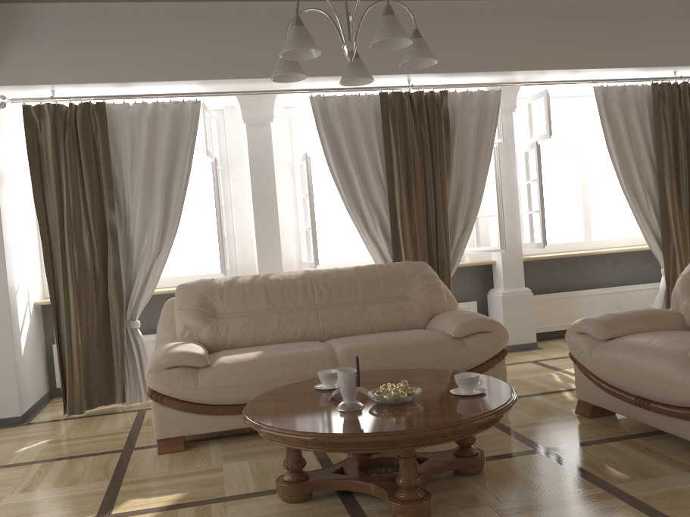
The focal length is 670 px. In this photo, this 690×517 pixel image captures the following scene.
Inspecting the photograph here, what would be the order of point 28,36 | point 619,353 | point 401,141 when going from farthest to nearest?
point 401,141 → point 28,36 → point 619,353

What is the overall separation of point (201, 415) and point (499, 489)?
1690 mm

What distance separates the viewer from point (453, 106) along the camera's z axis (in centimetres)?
540

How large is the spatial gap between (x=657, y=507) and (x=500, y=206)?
11.4 ft

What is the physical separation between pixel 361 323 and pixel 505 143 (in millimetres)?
2458

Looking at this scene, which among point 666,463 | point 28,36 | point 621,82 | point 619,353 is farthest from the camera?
point 621,82

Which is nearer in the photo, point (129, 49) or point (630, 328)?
point (630, 328)

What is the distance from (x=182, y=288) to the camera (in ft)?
14.3

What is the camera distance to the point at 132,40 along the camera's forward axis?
470cm

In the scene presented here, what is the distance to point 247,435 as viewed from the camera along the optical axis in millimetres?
3847

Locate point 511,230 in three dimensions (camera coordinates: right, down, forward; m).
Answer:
(1.46, -0.24, 5.89)

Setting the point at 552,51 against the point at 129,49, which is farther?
the point at 552,51

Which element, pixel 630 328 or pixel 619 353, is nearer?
pixel 619 353

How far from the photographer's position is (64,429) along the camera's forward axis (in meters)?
4.33

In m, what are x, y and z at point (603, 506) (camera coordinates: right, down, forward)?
(0.96, 0.93, 2.50)

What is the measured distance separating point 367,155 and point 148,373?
2.50 m

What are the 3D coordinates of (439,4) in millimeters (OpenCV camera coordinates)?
(724, -1947, 5177)

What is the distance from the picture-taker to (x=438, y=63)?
5.18 meters

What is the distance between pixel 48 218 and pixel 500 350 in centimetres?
322

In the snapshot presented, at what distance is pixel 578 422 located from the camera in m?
3.61

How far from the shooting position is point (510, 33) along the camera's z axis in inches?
209

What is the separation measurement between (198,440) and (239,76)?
257cm

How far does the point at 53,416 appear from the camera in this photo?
473 cm
